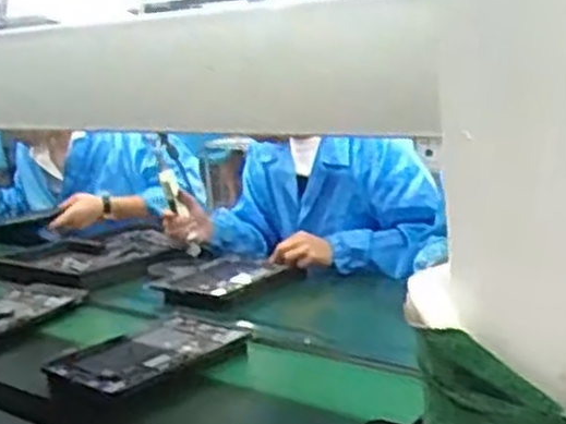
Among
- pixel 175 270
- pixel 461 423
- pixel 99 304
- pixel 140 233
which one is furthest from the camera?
pixel 140 233

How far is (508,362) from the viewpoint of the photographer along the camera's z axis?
24.3 cm

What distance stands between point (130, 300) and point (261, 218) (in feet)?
1.370

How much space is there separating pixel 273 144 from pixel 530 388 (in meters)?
1.650

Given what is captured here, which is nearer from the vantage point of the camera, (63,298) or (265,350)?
(265,350)

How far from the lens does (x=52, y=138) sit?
2.554m

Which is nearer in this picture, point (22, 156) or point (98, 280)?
point (98, 280)

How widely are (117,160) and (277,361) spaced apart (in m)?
1.183

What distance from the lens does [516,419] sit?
23.3 centimetres

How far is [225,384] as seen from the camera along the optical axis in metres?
1.227

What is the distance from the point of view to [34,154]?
8.241 feet

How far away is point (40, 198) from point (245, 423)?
156.2 centimetres

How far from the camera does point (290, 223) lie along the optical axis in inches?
72.07

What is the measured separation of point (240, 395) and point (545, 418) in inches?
41.70

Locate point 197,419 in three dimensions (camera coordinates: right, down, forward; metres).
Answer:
(-0.121, 0.294, 1.218)

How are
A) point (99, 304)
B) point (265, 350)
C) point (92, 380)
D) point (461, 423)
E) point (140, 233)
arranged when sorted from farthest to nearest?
point (140, 233) > point (99, 304) > point (265, 350) > point (92, 380) > point (461, 423)

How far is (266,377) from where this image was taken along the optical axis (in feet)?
4.207

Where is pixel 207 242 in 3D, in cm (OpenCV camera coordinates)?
(-15.4, 6.3, 175.5)

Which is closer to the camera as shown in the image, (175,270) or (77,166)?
(175,270)

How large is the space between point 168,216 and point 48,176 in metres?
1.009

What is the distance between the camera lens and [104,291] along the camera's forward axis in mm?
1585

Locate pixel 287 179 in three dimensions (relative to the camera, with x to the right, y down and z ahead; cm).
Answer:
(0.9, -7.0, 184.9)

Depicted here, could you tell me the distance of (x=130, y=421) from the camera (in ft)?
3.714
